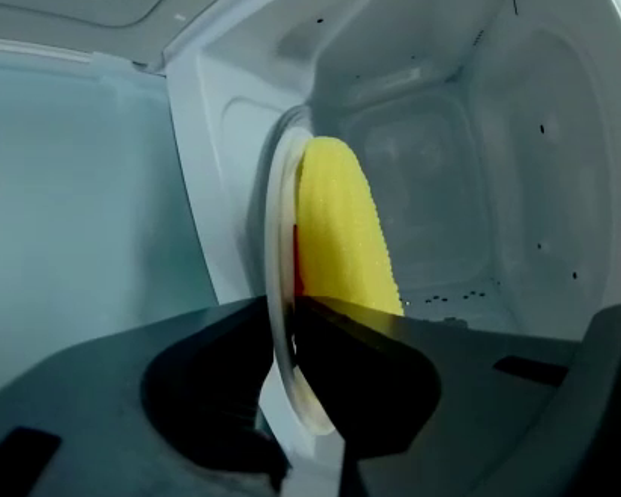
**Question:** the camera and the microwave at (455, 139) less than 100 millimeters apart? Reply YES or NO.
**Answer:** NO.

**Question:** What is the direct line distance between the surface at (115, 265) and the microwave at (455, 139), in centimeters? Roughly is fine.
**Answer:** Just about 33 centimeters.

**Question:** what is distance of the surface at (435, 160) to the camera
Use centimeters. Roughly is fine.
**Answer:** I'd say 25 centimeters.

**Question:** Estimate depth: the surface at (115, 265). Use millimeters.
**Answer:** Around 86 millimeters.

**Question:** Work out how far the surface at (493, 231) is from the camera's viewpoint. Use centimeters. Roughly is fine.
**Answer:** Close to 25 centimeters.

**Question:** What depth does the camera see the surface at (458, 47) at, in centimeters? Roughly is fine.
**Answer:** Maybe 13 centimeters.

